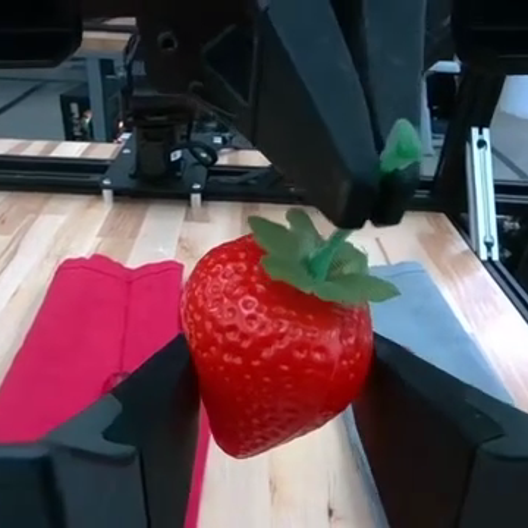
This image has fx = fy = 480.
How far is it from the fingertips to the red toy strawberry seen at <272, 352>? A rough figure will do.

From the fingertips, the distance to the red toy strawberry seen at <272, 352> comes to 1in.

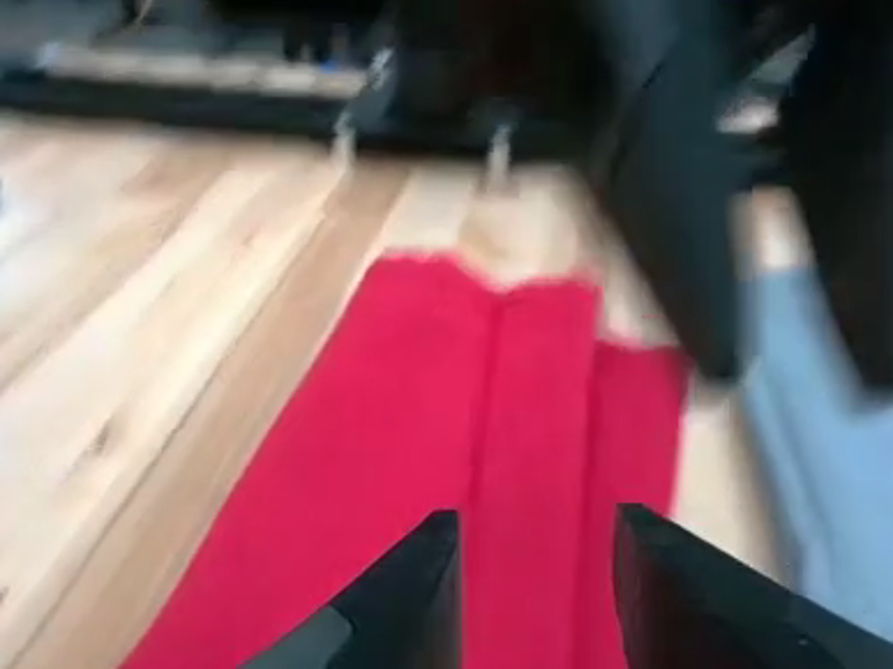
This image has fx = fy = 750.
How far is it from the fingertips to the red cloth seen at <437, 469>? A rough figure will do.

From the fingertips, the distance to the red cloth seen at <437, 469> comes to 6in.

